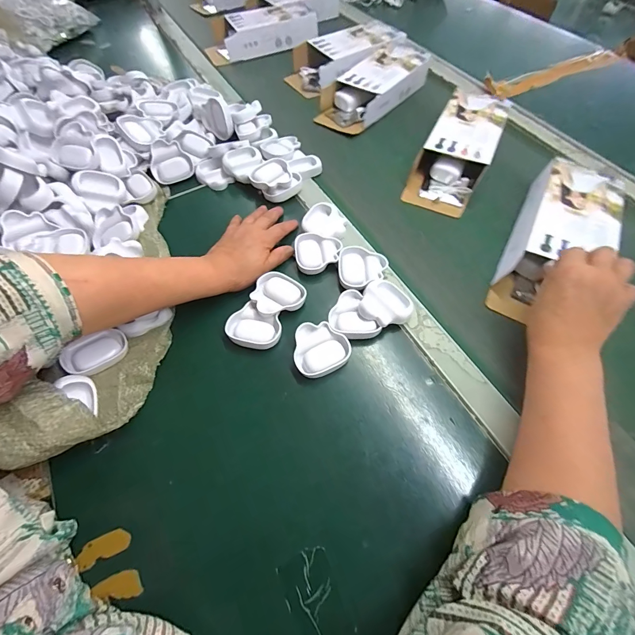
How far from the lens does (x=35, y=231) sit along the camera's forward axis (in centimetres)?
39.8

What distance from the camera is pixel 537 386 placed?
0.305 meters

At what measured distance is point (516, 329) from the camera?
1.298 ft

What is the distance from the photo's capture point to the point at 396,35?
658 millimetres

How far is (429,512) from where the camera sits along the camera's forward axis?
301 mm

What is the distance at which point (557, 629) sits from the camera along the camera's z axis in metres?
0.193

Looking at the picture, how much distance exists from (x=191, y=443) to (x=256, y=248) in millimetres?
236

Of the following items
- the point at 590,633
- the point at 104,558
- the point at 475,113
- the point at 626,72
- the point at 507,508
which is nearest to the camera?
the point at 590,633

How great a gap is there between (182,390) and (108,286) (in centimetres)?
13.1

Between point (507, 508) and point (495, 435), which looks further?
point (495, 435)

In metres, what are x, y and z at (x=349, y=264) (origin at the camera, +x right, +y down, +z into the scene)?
(0.042, -0.069, 0.428)

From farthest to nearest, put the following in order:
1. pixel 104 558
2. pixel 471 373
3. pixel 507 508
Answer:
pixel 471 373 → pixel 104 558 → pixel 507 508

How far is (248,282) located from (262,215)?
109 mm

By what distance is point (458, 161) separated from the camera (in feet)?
1.623

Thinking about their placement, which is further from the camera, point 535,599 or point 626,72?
point 626,72

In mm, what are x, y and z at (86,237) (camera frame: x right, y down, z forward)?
(-289, -100, 411)

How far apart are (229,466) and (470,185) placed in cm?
50.5

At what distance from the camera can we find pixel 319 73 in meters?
0.658

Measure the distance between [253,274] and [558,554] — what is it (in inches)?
14.73

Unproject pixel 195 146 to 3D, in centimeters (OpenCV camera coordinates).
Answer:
(-20.3, -28.5, 54.8)

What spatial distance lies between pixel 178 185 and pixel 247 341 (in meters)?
0.311

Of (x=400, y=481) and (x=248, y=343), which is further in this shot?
(x=248, y=343)

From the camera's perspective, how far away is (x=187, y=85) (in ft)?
1.983
